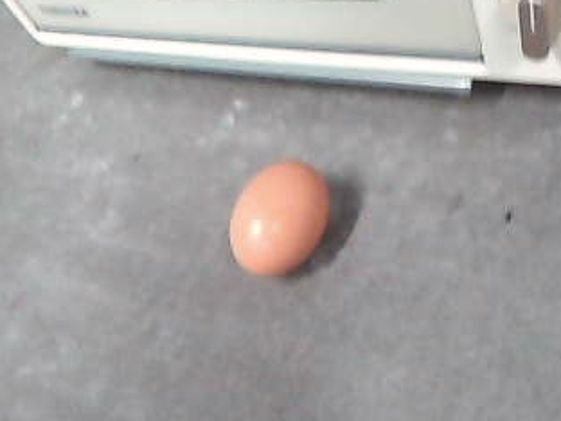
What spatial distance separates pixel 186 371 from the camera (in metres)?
0.377

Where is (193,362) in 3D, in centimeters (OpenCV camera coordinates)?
(-4.1, 7.2, 37.8)

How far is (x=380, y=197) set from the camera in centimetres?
39.5

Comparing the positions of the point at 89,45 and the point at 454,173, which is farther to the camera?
the point at 89,45

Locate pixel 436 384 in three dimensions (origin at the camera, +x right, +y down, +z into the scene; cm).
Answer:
(6.3, 7.1, 33.2)

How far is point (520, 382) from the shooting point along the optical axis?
32.1 centimetres

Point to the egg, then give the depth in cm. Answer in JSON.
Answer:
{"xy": [277, 216], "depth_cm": 36.4}

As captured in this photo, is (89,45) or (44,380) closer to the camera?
(44,380)

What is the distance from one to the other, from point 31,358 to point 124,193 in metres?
0.108

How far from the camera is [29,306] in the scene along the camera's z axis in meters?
0.436

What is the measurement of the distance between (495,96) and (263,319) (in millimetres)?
155

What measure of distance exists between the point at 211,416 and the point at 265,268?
71mm

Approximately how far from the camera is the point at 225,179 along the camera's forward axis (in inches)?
17.25

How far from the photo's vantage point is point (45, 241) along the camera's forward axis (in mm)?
461

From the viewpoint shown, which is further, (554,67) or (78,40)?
(78,40)

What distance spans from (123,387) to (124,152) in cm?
15.5

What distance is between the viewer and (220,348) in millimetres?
378

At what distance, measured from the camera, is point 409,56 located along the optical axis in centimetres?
39.2
